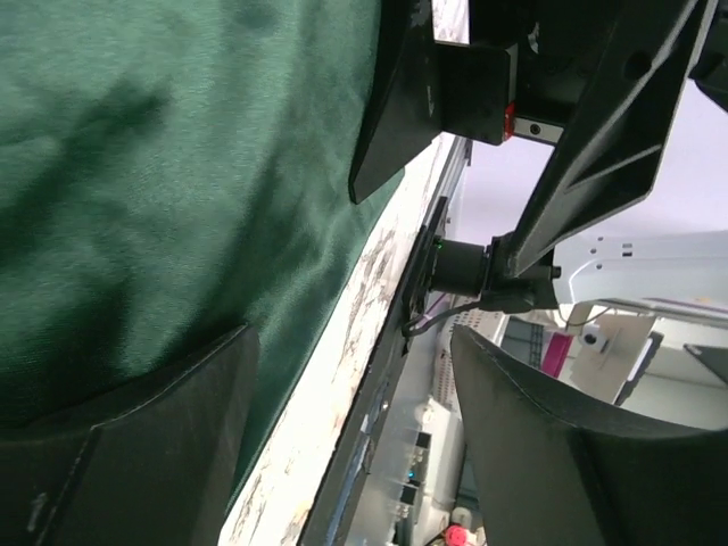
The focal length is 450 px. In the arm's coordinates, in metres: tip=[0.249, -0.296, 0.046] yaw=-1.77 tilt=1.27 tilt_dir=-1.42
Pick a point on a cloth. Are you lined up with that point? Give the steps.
Cloth: pixel (178, 133)
Where the gripper would land, going straight down: (255, 315)
Gap right in the image ≈ -0.022 m
Gap up in the image ≈ 0.068 m
Image right, in the arm's axes = (cos(yaw), sin(yaw)) = (cos(-1.77), sin(-1.77)) = (-0.198, -0.980)
Image up, in the arm's axes = (-sin(yaw), cos(yaw)) = (0.980, -0.198)
Move = gap right × image right + gap up × image up = -0.022 × (-0.198, -0.980) + 0.068 × (0.980, -0.198) = (0.071, 0.008) m
Target = tip + move = (0.249, -0.296) + (0.071, 0.008) = (0.320, -0.288) m
Distance to move = √(0.071² + 0.008²) = 0.071 m
Lined up (within 0.02 m)? 0.071 ≥ 0.02, so no
